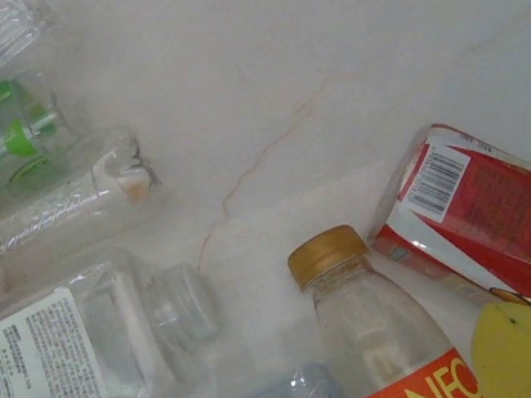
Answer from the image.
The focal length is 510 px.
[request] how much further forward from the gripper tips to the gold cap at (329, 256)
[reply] 130 millimeters.
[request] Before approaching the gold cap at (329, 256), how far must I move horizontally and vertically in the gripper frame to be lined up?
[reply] 53 millimeters to the right; 90 millimeters down.
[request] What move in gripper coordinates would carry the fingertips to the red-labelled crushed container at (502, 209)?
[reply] 124 millimeters to the right; 53 millimeters down; 118 millimeters forward.
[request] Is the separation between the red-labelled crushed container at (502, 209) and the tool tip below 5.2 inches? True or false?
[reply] False.
